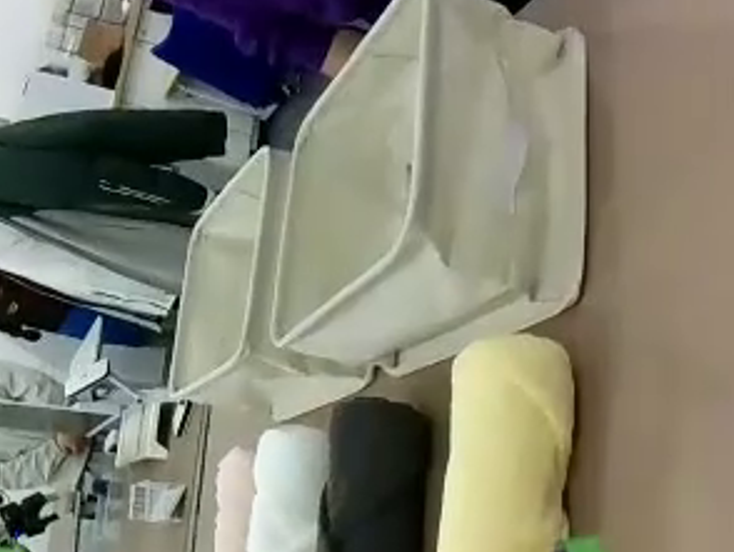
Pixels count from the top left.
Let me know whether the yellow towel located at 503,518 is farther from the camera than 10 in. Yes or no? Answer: yes
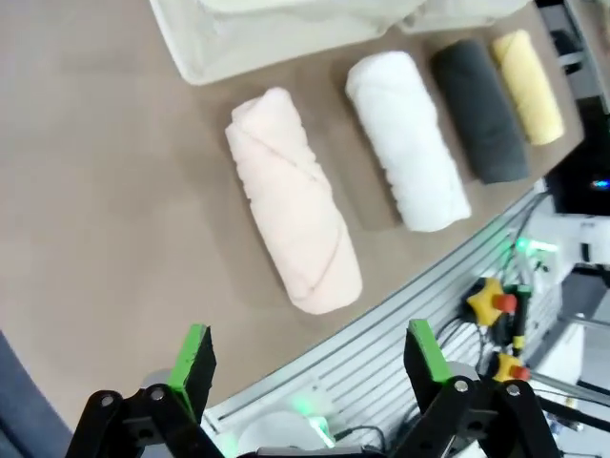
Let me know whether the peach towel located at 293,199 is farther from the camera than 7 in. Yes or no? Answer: yes
